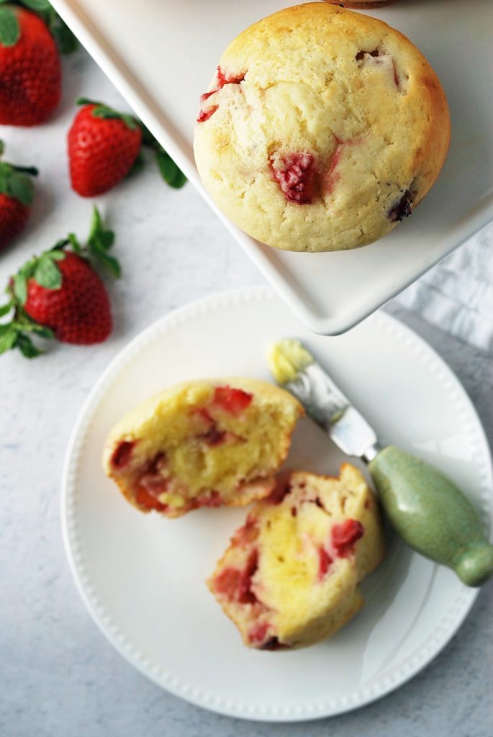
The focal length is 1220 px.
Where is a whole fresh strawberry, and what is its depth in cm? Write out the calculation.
Position in the image: (111, 149)
Opposite edges: (68, 135), (186, 178)
Apparent span = √((186 - 68)² + (178 - 135)²) = 126 px
Real span ≈ 4.5 cm
Distance from the camera = focal length · real span / apparent span = 1220 · 4.5 / 126 = 43.6 cm
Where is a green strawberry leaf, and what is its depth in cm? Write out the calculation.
Position in the image: (102, 244)
Opposite edges: (93, 209), (117, 278)
Apparent span = √((117 - 93)² + (278 - 209)²) = 73 px
Real span ≈ 2.7 cm
Distance from the camera = focal length · real span / apparent span = 1220 · 2.7 / 73 = 45.1 cm
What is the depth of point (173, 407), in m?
0.409
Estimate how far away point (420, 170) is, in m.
0.325
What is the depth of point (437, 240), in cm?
33.5
